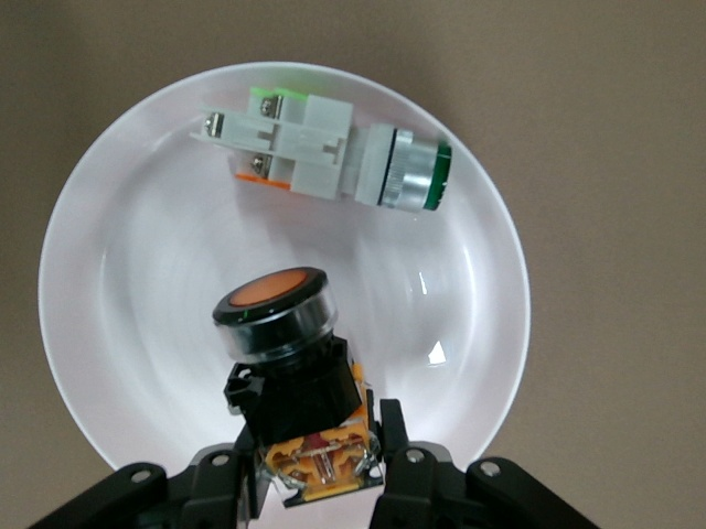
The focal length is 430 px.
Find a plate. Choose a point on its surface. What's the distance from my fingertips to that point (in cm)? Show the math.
Where the fingertips would meet: pixel (327, 421), depth: about 16.4 cm
Plate: pixel (156, 231), depth: about 17.0 cm
Ahead = object depth - fingertip depth = 17.0 - 16.4 = 0.6 cm
Right of the fingertips: about -6.9 cm
Down from the fingertips: about -7.4 cm
Total distance = sqrt(ahead^2 + right^2 + down^2) = sqrt(0.6^2 + (-6.9)^2 + (-7.4)^2) = 10.1 cm
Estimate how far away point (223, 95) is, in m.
0.147
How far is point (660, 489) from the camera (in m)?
0.182
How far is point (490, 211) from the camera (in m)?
0.152
